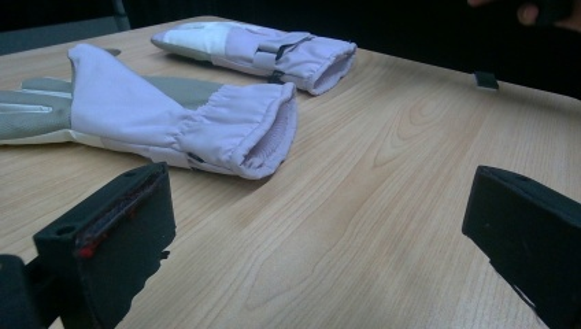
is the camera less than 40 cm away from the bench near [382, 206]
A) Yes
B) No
A) Yes
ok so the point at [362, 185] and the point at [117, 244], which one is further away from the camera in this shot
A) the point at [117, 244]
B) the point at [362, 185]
B) the point at [362, 185]
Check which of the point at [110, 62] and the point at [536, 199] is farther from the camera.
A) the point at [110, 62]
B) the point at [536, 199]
A) the point at [110, 62]
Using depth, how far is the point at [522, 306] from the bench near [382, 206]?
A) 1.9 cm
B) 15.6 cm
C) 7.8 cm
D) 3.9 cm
C) 7.8 cm
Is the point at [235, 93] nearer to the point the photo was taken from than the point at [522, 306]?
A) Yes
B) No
B) No
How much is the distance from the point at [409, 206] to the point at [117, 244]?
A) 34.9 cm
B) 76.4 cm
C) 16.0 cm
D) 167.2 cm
C) 16.0 cm
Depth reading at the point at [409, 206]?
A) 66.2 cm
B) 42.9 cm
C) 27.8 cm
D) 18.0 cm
D) 18.0 cm
